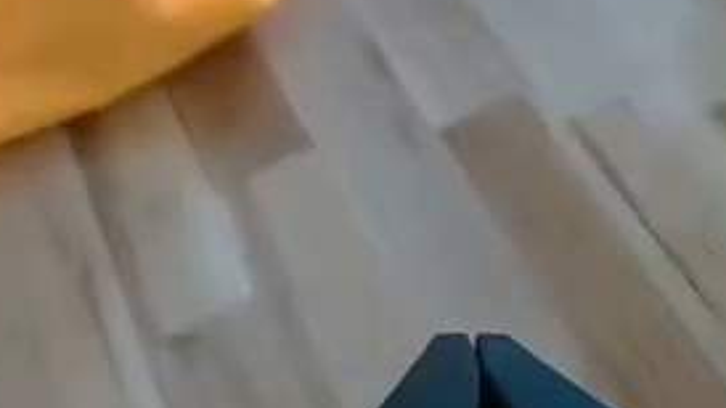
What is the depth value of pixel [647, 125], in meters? The camera is 0.321 meters from pixel [647, 125].
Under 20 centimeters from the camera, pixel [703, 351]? No.
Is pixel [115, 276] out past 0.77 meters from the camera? No.
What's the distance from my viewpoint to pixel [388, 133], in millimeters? Its depth is about 336 millimeters.
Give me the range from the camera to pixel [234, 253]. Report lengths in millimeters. The depth is 318 millimeters.
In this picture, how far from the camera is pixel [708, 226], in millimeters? Somewhere near 295 millimeters.
